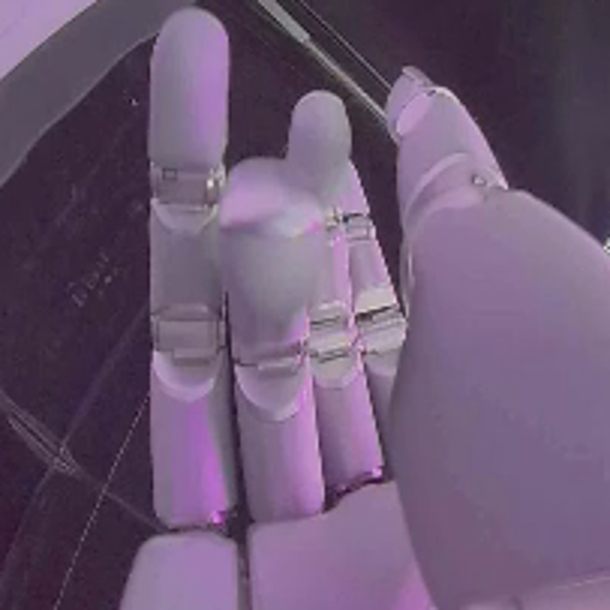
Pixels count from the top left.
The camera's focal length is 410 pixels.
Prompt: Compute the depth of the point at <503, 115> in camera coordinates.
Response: The point at <503, 115> sits about 109.9 centimetres away.

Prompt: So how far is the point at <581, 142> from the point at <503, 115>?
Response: My estimate is 30.3 centimetres.

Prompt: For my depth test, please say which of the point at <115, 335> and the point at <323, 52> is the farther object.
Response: The point at <323, 52> is the more distant one.

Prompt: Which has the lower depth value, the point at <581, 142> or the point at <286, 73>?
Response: The point at <286, 73> is nearer.

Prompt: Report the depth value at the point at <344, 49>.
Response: The camera is 100.4 centimetres from the point at <344, 49>.

